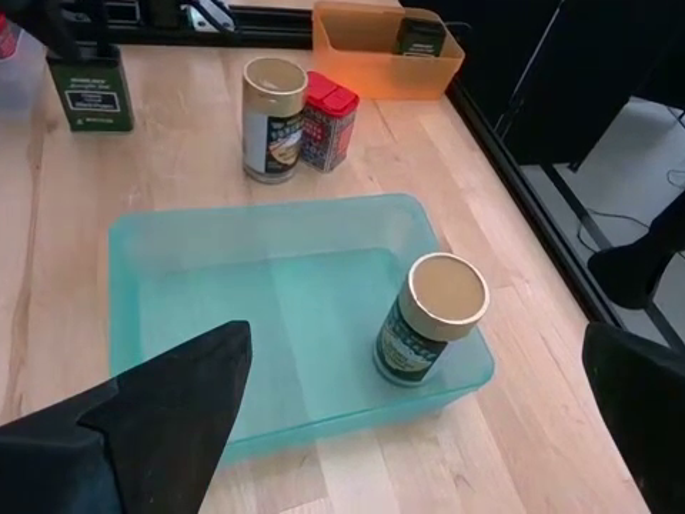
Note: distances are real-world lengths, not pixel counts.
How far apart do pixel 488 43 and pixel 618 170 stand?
1107mm

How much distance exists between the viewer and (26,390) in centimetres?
33.4

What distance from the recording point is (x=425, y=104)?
629 millimetres

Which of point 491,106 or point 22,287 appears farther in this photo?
point 491,106

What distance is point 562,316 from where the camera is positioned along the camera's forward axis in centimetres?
45.1

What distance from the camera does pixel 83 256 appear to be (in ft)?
1.32

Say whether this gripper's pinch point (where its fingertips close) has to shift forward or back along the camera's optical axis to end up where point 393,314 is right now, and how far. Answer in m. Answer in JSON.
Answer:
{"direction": "forward", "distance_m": 0.228}

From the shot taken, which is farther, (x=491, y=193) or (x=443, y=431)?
(x=491, y=193)

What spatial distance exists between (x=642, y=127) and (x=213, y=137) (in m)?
2.59

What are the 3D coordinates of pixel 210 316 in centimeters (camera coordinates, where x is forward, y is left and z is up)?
(39.0, 10.8, -4.9)

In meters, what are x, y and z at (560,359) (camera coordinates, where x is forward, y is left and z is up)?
(0.421, -0.205, -0.096)

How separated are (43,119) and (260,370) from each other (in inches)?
13.87

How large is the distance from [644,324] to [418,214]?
4.997ft

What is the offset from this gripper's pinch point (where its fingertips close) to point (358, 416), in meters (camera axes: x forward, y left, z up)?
(0.221, 0.006, -0.094)

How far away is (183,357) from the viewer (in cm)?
8.6

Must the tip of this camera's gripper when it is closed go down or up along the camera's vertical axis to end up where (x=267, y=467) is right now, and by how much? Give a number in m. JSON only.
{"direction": "down", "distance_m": 0.129}

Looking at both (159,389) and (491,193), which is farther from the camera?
(491,193)

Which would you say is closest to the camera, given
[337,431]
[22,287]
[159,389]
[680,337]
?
[159,389]

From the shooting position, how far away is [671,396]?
75 millimetres

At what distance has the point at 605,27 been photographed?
140.8 centimetres

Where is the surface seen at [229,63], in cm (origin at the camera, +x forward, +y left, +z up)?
(60.5, 14.5, 24.9)

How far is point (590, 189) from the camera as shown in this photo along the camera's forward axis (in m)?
1.94

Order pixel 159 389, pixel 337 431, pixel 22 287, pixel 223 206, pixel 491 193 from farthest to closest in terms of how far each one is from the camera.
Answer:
pixel 491 193, pixel 223 206, pixel 22 287, pixel 337 431, pixel 159 389

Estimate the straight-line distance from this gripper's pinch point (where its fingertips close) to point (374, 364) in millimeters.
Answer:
289

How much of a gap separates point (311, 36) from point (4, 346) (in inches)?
20.26

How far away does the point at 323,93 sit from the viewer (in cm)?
46.1

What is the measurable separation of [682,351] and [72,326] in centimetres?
179.1
